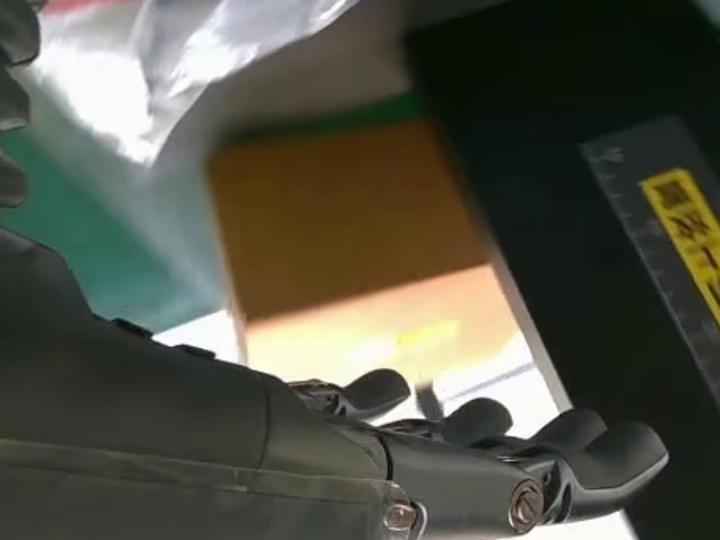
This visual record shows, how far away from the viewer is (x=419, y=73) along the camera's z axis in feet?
0.98

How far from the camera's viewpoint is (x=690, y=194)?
9.86 inches

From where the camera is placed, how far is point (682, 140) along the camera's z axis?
0.26 m

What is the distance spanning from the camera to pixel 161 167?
0.34 metres
